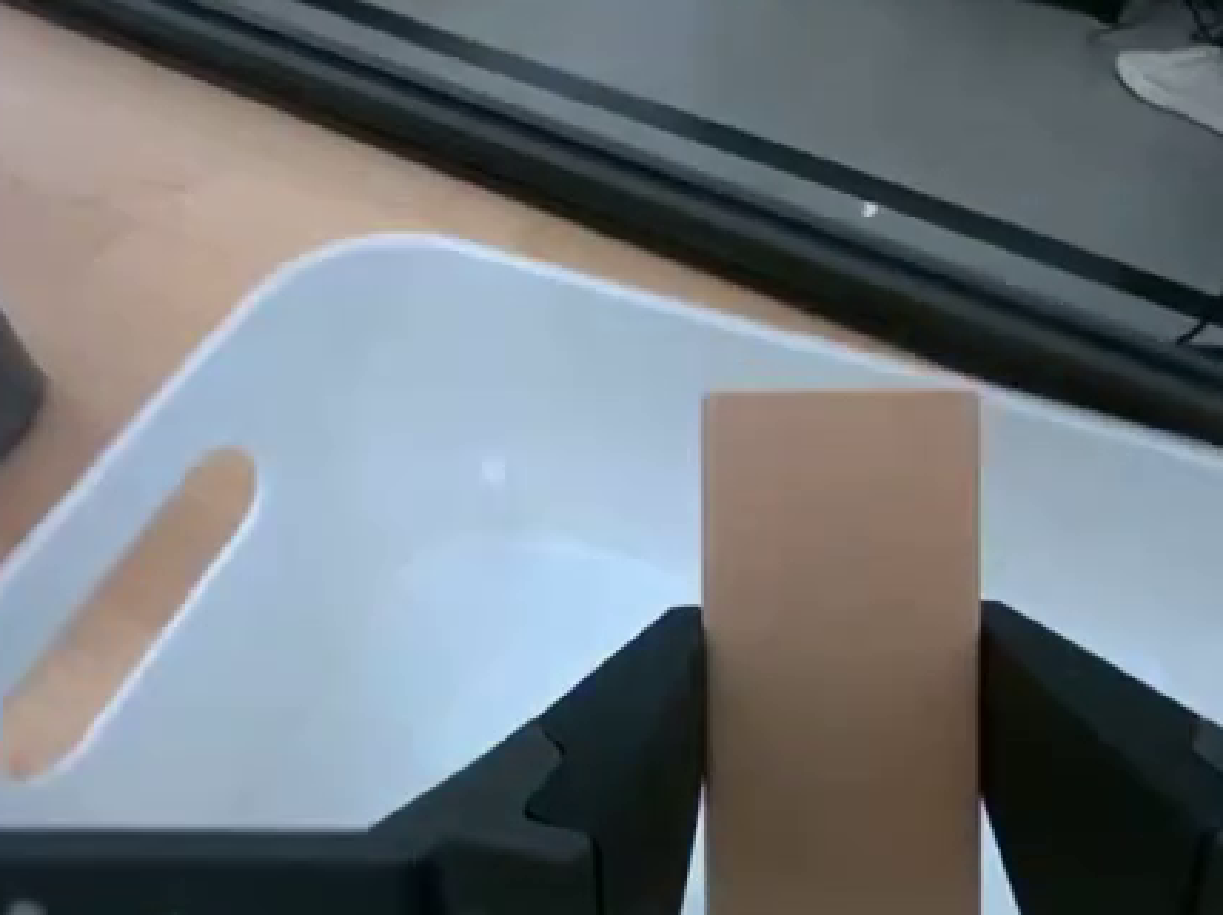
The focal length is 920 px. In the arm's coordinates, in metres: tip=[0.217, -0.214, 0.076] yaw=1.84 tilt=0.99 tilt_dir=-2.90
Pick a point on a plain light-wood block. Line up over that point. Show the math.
Plain light-wood block: at (839, 651)
Spot straight below the gripper: (825, 636)
Gap right in the picture ~ -0.001 m
Gap up in the picture ~ -0.007 m
Picture right, in the arm's axes = (cos(yaw), sin(yaw)) = (cos(1.84), sin(1.84)) = (-0.266, 0.964)
Picture up, in the arm's axes = (-sin(yaw), cos(yaw)) = (-0.964, -0.266)
Move = gap right * picture right + gap up * picture up = -0.001 * (-0.266, 0.964) + (-0.007) * (-0.964, -0.266) = (0.007, 0.001) m
Target = tip + move = (0.217, -0.214) + (0.007, 0.001) = (0.224, -0.213) m
Length of the move = sqrt(0.007**2 + 0.001**2) = 0.007 m
Lined up already (within 0.02 m)? 0.007 < 0.02, so yes
